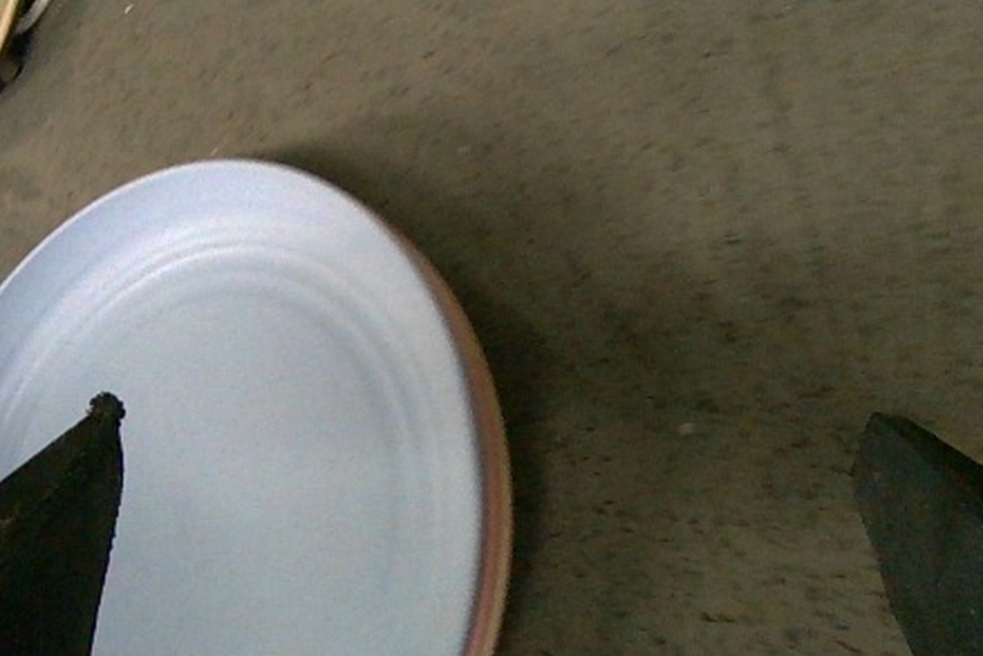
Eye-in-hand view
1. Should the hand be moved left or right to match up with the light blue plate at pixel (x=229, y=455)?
Easy: left.
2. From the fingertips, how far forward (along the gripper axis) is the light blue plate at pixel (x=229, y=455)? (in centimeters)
13.1 centimeters or so.
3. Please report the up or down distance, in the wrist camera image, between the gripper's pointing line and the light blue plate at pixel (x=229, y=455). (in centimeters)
The light blue plate at pixel (x=229, y=455) is 12.8 centimeters down.
